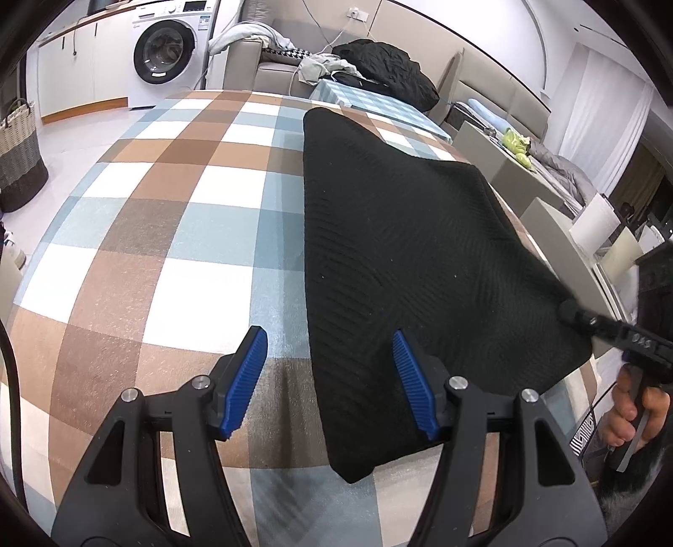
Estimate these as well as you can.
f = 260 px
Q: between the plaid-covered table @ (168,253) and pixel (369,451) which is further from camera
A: The plaid-covered table @ (168,253).
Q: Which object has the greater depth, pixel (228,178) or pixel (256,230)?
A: Pixel (228,178).
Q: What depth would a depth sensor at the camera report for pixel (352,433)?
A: Roughly 11.8 centimetres.
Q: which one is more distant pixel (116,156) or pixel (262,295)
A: Pixel (116,156).
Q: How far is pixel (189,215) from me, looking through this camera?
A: Roughly 20.6 centimetres.
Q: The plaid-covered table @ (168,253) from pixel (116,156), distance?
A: Roughly 20.5 centimetres.
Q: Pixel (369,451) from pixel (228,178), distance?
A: Roughly 27.0 centimetres.
